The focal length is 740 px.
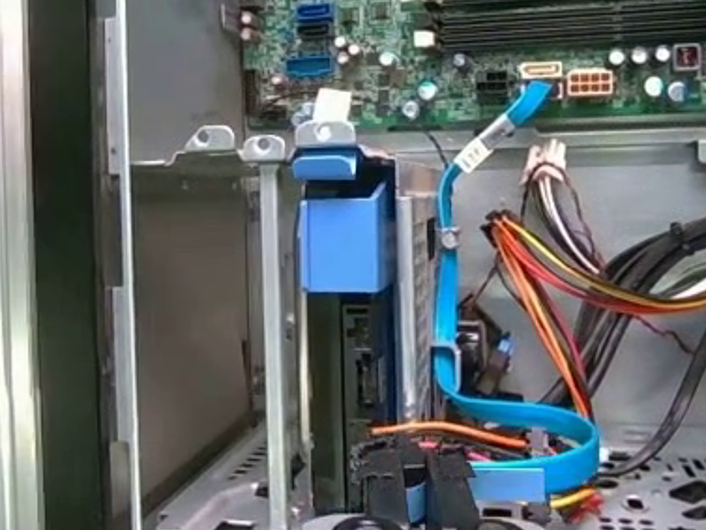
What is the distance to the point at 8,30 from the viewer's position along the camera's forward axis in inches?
16.09

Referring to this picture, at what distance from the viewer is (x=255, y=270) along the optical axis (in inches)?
15.10

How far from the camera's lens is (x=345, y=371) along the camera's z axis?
0.22 metres

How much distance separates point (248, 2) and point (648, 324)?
0.24m

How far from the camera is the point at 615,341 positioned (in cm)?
29.4

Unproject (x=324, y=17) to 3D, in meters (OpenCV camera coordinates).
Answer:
(-0.013, -0.117, 0.342)

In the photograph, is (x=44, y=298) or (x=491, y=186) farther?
(x=491, y=186)

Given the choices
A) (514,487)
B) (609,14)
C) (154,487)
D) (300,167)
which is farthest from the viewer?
(609,14)

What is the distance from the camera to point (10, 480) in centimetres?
43.4

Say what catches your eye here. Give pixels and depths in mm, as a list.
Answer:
- disk [362,362]: 218 mm

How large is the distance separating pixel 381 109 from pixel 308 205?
0.490 feet

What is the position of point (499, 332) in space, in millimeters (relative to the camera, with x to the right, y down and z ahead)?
(69, 31, 355)

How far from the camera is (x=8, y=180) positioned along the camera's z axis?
417mm

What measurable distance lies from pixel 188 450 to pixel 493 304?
0.511ft

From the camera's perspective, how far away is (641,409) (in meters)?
0.35

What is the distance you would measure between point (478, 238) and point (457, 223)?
0.01m

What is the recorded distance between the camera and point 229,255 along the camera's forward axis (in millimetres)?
357

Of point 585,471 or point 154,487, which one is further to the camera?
point 154,487
